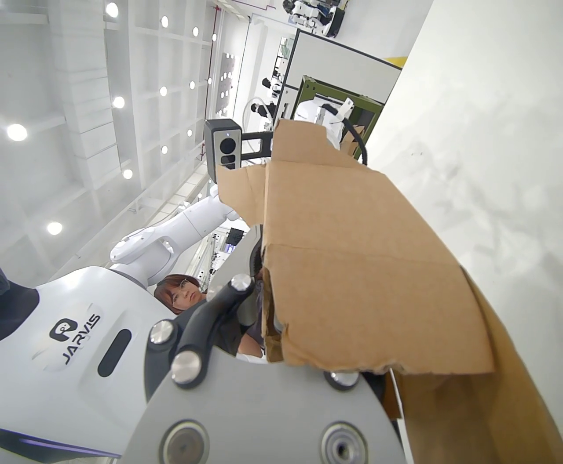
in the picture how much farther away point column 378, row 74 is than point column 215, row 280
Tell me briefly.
It's 1.11 m farther away.
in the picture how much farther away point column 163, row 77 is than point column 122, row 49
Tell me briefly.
It's 1.12 m farther away.
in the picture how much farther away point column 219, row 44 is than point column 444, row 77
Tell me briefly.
It's 5.60 m farther away.
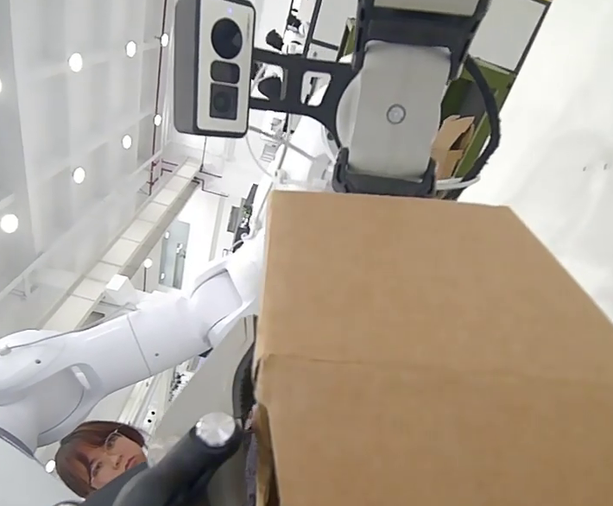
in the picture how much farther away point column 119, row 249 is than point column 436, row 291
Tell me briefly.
It's 6.23 m farther away.
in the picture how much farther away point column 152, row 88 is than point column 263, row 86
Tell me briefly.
It's 6.66 m farther away.
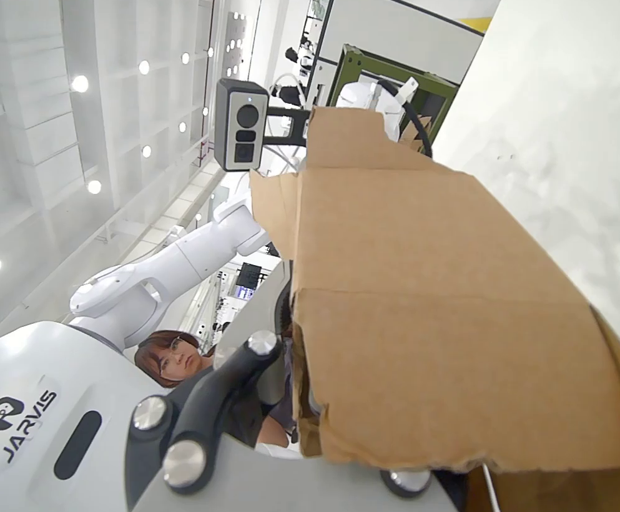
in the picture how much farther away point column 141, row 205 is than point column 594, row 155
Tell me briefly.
It's 5.56 m farther away.
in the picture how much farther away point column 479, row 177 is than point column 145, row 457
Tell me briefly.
It's 0.32 m farther away.
